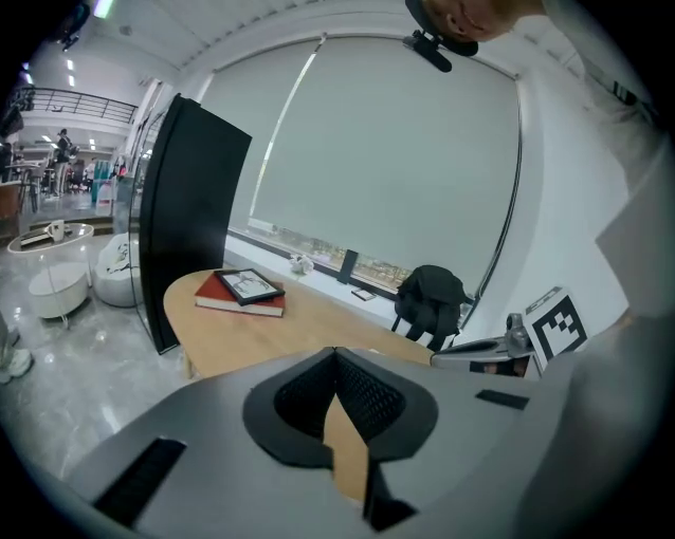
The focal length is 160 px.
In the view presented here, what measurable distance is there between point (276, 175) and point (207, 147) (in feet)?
2.103

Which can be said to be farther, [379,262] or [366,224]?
[379,262]

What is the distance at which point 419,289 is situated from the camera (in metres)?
0.806

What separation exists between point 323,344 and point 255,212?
111.3 cm

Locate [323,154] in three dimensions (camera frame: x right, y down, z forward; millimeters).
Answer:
(-89, -744, 909)

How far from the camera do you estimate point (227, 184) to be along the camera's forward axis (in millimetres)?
567

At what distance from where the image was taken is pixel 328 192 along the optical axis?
0.946 meters

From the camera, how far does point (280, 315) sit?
43.2 centimetres

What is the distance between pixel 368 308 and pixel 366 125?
1.123 meters

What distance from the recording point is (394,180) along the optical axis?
33.18 inches

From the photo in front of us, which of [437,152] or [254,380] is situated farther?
[437,152]

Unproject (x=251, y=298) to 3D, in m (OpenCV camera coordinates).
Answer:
(-0.227, 0.077, 0.388)

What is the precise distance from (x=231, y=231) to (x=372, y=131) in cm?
139.3

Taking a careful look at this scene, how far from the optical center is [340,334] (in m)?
0.448

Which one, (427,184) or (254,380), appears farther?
(427,184)

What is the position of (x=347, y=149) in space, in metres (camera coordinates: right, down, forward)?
(0.066, -0.752, 0.869)

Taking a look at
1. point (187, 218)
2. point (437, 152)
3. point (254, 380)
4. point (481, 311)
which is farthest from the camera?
point (481, 311)

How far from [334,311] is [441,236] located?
0.756 metres

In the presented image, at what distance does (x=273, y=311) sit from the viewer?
0.419 metres

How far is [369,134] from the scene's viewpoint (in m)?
0.820

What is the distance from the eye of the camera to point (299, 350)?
0.342 m

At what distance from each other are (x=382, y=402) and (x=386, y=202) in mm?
970

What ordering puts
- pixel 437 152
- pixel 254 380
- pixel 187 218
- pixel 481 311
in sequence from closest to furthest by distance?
pixel 254 380
pixel 187 218
pixel 437 152
pixel 481 311
